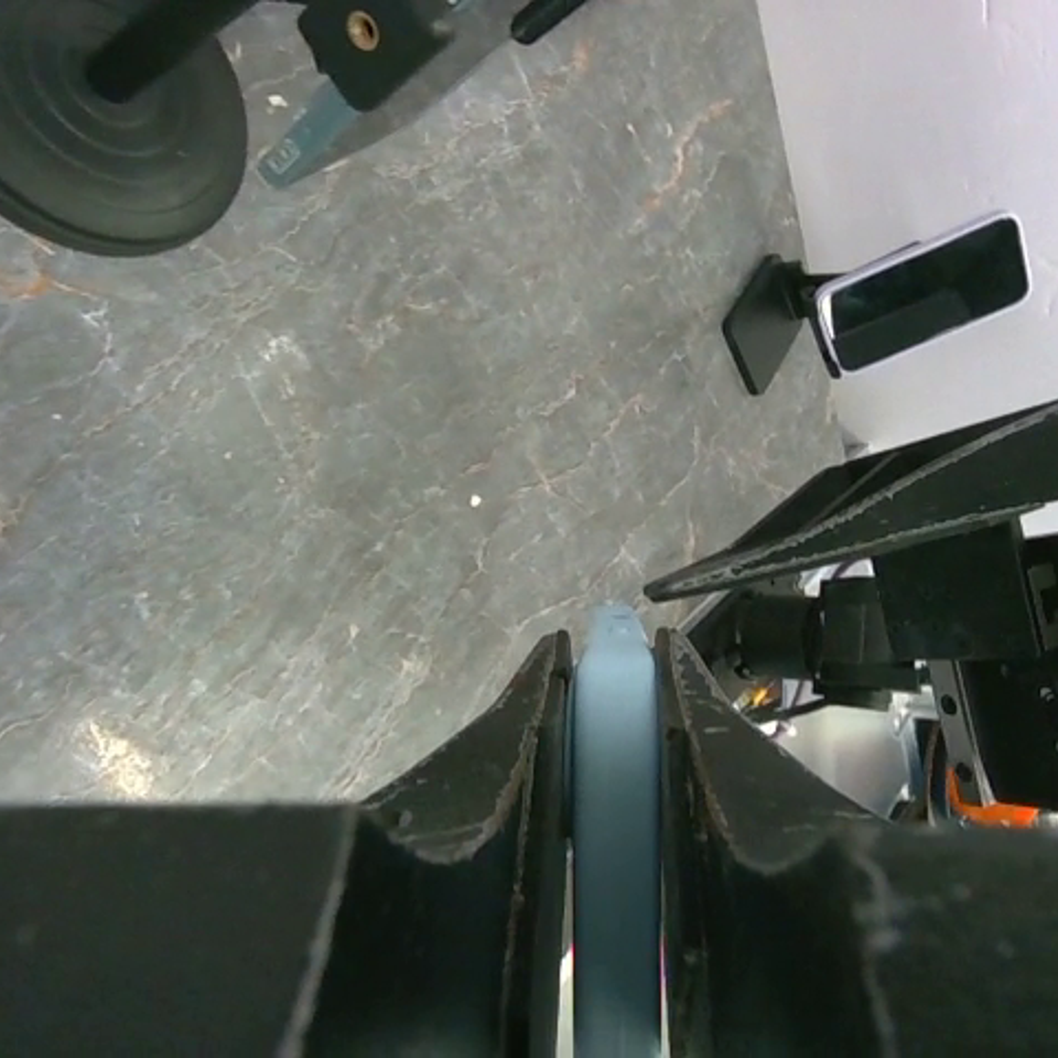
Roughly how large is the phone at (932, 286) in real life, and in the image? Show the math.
Actual size: about 15.2 cm
Edge pixels: (819, 334), (1022, 249)
Size in pixels = sqrt((1022 - 819)^2 + (334 - 249)^2) = 220 px
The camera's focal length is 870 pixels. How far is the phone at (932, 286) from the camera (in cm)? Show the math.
Distance from the camera = focal length * actual size / size in pixels = 870 * 15.2 / 220 = 60.1 cm
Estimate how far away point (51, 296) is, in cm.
29.8
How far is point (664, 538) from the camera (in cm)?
59.3
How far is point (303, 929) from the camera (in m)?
0.031
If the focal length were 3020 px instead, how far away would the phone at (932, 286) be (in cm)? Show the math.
Distance from the camera = focal length * actual size / size in pixels = 3020 * 15.2 / 220 = 208.7 cm
